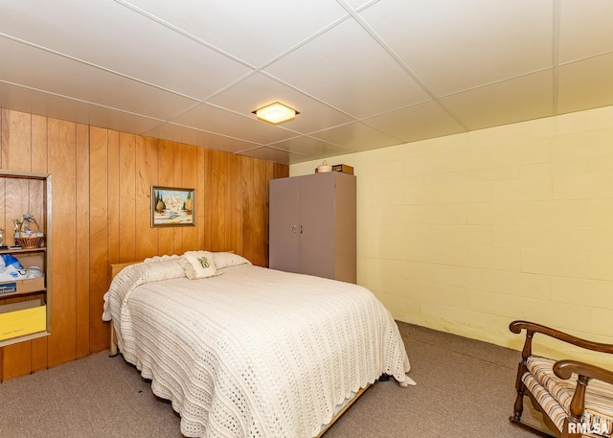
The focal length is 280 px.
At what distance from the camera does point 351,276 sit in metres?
3.96

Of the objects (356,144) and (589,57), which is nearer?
(589,57)

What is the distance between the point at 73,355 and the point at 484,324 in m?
4.26

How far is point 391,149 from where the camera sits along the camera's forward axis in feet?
12.4

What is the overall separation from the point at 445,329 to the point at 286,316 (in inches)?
97.6

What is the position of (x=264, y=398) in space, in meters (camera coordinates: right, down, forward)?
(-0.20, 0.87, 1.37)

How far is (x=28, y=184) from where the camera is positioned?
2.60 metres

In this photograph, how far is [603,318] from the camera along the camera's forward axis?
245 cm

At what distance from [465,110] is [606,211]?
4.88ft

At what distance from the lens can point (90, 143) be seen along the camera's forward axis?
2855 mm

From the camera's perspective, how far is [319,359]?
1.71 m

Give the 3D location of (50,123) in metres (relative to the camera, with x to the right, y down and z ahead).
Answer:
(-2.39, -0.89, 2.62)

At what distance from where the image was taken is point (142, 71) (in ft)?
6.04

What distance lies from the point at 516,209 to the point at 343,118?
2.01m

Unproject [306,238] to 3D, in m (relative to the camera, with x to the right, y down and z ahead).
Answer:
(0.01, 0.27, 3.95)

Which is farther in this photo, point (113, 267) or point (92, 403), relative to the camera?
point (113, 267)

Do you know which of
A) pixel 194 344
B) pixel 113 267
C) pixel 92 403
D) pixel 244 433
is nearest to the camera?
pixel 244 433

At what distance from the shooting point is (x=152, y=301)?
2213 millimetres

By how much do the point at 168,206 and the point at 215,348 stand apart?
2412 millimetres

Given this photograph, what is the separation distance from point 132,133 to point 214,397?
292cm

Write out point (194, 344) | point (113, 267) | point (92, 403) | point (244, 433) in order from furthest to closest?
point (113, 267) → point (92, 403) → point (194, 344) → point (244, 433)

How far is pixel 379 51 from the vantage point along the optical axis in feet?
5.44

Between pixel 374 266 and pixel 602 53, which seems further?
pixel 374 266
